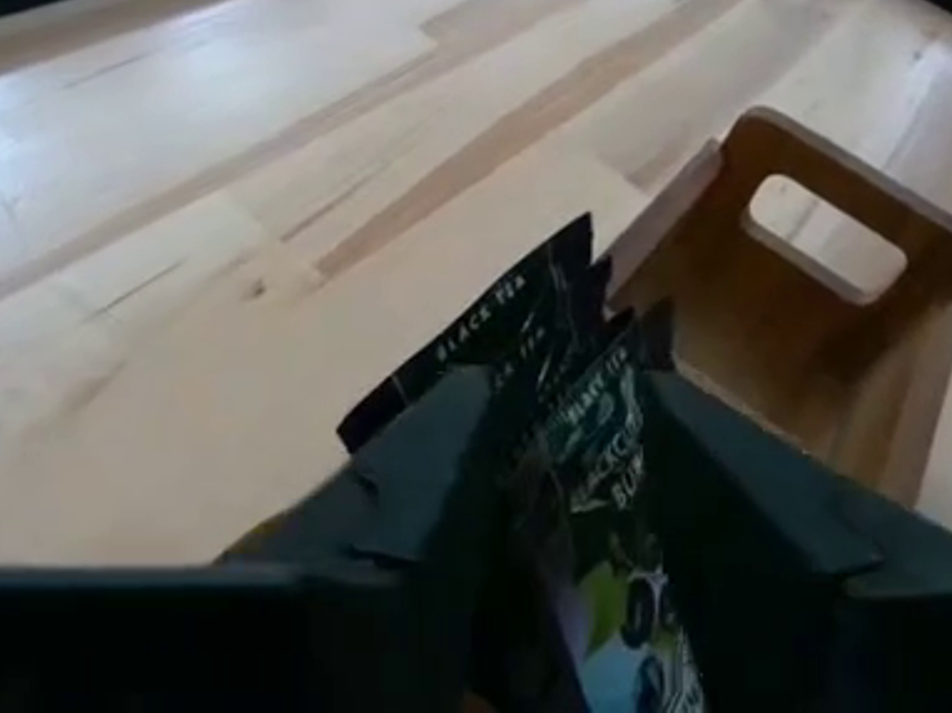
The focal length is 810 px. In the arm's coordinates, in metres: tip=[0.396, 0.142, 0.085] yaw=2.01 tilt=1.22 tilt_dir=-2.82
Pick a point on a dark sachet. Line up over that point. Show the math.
Dark sachet: pixel (542, 377)
Spot straight below the gripper: (558, 458)
Offset right in the image ≈ -0.003 m
Offset up in the image ≈ 0.011 m
Image right, in the arm's axes = (cos(yaw), sin(yaw)) = (cos(2.01), sin(2.01)) = (-0.425, 0.905)
Image up, in the arm's axes = (-sin(yaw), cos(yaw)) = (-0.905, -0.425)
Move = offset right × image right + offset up × image up = -0.003 × (-0.425, 0.905) + 0.011 × (-0.905, -0.425) = (-0.009, -0.007) m
Target = tip + move = (0.396, 0.142) + (-0.009, -0.007) = (0.387, 0.135) m
Distance to move = √((-0.009)² + (-0.007)²) = 0.011 m
Already lined up (within 0.02 m)? 0.011 < 0.02, so yes
